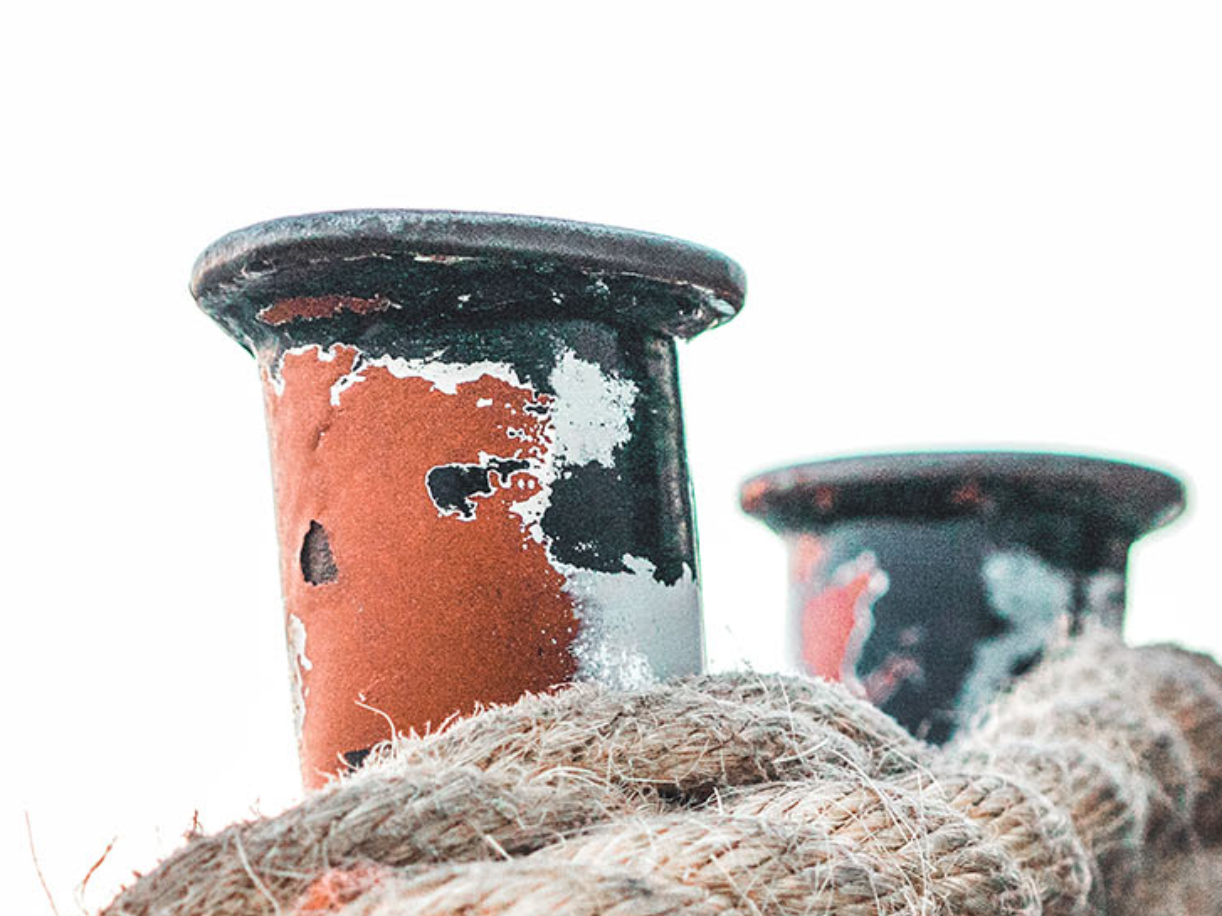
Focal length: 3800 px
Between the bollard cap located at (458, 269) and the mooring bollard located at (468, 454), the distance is 2.1 inches.
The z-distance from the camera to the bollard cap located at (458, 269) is 39.7 inches.
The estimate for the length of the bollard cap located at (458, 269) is 5.8 inches.
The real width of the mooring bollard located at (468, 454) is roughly 5.2 inches.
